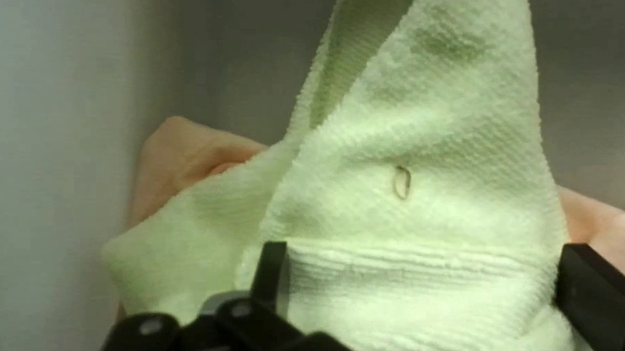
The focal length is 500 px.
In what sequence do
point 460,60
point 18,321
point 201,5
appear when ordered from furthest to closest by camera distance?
point 201,5 > point 18,321 > point 460,60

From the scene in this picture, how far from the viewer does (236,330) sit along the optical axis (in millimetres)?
107

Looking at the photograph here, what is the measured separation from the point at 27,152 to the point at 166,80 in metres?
0.061

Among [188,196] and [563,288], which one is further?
[188,196]

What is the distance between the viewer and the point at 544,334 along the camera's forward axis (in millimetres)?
137

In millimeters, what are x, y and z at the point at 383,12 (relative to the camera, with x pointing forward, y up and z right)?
(167, 54, 23)

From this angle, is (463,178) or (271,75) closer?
(463,178)

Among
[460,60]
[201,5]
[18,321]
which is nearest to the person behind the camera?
[460,60]

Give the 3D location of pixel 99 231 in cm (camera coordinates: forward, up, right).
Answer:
(19.3, -2.1, -8.0)

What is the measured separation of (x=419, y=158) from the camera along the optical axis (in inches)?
5.73

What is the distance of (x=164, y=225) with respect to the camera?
7.04 inches

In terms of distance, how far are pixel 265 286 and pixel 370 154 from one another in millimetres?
49

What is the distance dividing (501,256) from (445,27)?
66mm

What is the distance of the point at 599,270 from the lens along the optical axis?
0.441 feet

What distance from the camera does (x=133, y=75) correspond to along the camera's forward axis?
19.3 cm

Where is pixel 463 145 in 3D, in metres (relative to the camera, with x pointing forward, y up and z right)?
(0.141, 0.009, 0.043)

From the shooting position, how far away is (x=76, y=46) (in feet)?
0.551

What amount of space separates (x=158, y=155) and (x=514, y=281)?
135 millimetres

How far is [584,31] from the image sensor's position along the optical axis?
166 millimetres

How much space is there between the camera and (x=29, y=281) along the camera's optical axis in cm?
16.7

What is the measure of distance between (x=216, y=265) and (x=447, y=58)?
0.328 ft

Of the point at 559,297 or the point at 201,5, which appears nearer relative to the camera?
the point at 559,297

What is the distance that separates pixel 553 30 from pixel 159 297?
16.1cm
